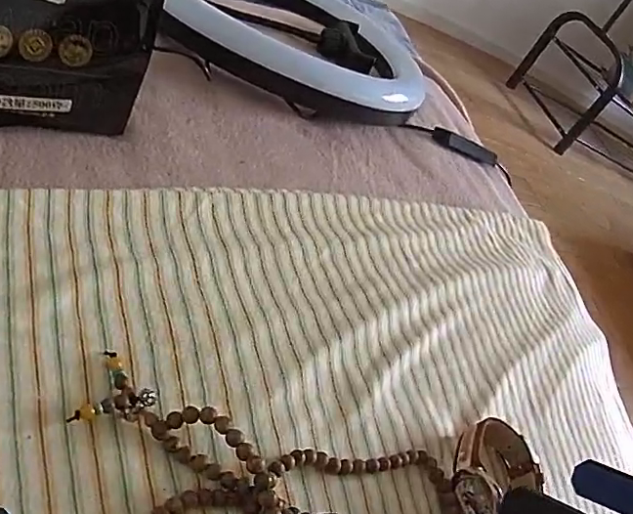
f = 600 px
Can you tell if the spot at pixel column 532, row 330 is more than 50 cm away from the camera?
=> No
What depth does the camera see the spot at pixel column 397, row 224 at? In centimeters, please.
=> 38.6 cm
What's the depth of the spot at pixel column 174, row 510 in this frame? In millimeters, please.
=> 194 mm
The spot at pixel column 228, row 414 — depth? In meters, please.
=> 0.234 m
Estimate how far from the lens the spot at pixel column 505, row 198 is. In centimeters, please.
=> 51.9 cm
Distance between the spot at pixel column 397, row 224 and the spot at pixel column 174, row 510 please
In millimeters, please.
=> 243 mm
